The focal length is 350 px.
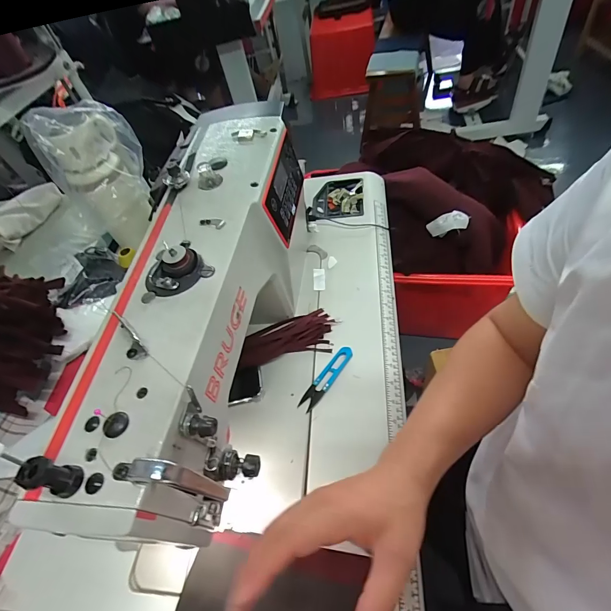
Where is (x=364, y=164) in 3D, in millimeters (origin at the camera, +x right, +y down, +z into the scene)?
(213, -512, 1283)

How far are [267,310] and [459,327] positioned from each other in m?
0.92

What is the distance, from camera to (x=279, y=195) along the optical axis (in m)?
0.42

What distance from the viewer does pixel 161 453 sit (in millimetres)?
225

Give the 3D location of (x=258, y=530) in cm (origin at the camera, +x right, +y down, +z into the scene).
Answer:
(-5.0, 24.1, 37.8)

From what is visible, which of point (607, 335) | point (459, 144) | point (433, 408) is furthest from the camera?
point (459, 144)

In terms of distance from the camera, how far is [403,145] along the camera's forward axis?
108.2 centimetres

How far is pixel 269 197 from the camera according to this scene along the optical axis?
1.280 feet

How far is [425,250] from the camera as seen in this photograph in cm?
97.7

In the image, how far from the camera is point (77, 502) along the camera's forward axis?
0.21 m

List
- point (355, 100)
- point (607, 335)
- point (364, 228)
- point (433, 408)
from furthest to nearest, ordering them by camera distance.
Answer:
1. point (355, 100)
2. point (364, 228)
3. point (433, 408)
4. point (607, 335)

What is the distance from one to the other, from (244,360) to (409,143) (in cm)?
91.5

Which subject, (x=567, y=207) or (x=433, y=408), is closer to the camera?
(x=567, y=207)

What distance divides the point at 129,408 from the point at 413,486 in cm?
22.4

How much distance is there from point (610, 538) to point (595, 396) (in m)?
0.09

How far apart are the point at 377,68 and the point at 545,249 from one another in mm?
1504

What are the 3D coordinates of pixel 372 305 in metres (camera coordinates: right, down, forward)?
(0.100, 0.000, 0.529)

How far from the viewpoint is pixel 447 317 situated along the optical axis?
116.7 cm

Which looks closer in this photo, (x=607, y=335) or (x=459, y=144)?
(x=607, y=335)

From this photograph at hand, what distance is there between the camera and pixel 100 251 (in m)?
0.57

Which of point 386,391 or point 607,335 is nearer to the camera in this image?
point 607,335

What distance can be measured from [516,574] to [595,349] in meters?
0.22

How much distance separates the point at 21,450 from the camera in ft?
1.49
